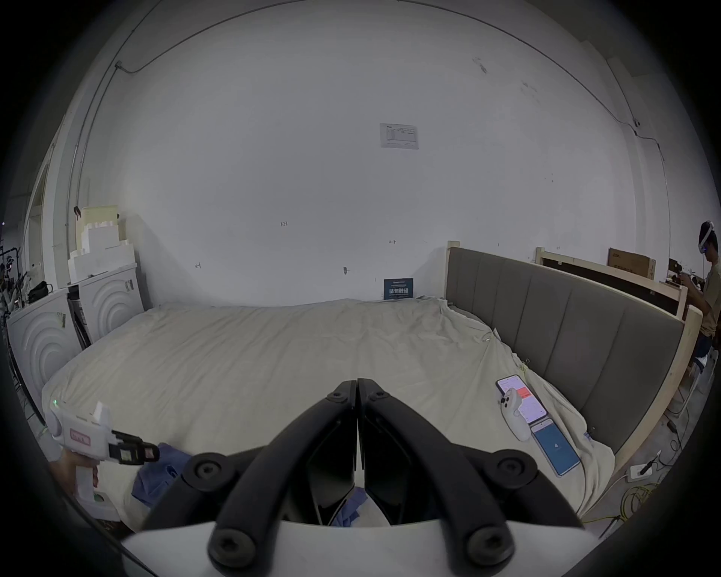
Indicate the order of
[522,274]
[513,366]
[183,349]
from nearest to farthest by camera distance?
[513,366] < [522,274] < [183,349]

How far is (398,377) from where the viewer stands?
552 mm

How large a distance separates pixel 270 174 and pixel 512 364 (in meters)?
1.413

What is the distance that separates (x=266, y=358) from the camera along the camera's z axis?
2.106 feet

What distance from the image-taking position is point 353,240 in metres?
1.175

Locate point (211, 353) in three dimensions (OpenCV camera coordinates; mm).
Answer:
(-551, 236, 637)

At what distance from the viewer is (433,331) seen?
2.569 ft

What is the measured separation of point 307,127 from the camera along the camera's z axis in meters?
0.976

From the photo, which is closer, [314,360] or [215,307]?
[314,360]

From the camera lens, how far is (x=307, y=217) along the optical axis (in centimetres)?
112.3

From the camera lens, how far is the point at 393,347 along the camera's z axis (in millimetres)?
701

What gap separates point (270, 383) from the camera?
52.5cm

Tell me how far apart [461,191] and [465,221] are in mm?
191

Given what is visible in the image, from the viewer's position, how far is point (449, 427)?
0.371m

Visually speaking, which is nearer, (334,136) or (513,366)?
(513,366)

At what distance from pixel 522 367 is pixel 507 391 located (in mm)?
144

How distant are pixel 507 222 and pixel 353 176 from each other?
1.062 m

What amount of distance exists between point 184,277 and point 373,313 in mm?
1303

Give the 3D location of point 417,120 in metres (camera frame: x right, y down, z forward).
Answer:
(0.341, -1.012, 0.993)

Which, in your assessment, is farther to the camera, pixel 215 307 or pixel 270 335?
pixel 215 307

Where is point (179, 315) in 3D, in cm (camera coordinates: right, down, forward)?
(-107.1, 15.4, 95.2)

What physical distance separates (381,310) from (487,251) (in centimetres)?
83.2

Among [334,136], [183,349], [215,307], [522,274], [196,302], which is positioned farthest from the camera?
[196,302]
